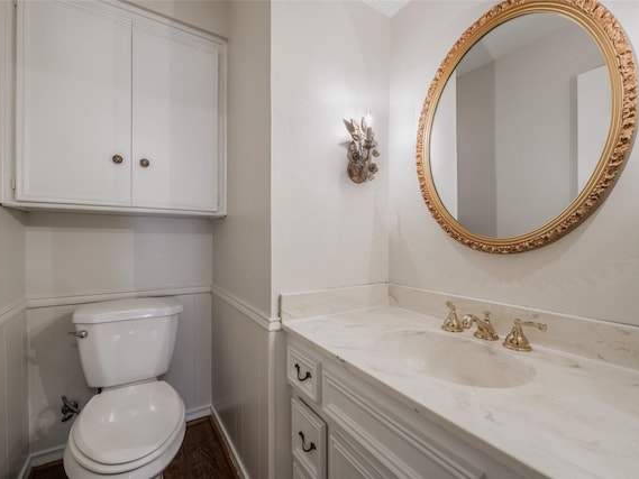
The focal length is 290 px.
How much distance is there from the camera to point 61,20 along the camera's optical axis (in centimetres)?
133

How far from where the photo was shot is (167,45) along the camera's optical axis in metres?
1.56

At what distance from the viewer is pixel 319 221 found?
1277mm

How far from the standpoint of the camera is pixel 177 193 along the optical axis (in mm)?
1590

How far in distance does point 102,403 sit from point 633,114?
2142mm

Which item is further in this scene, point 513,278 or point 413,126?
point 413,126

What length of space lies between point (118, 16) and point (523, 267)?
6.90 ft

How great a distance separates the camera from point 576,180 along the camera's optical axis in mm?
860

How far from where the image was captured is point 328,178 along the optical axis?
51.1 inches

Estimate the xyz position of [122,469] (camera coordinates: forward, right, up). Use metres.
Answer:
(1.01, -0.67, -0.78)

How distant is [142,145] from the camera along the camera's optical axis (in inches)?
59.4

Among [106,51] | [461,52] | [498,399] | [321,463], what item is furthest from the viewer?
[106,51]

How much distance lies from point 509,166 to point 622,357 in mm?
657

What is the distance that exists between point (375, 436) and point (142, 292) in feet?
5.16

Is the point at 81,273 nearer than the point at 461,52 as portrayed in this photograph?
No

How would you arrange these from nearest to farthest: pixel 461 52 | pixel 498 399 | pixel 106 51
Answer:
pixel 498 399
pixel 461 52
pixel 106 51

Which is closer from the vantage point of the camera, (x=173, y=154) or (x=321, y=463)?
(x=321, y=463)

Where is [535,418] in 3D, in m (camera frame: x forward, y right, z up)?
(0.55, 0.42, -0.35)

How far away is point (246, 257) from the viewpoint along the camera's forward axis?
55.1 inches

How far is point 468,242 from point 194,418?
1943 millimetres

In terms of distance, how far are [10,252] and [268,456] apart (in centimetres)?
141

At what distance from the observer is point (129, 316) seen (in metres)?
1.42

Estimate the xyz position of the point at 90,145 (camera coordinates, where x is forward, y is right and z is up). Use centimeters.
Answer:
(139, -107, 44)
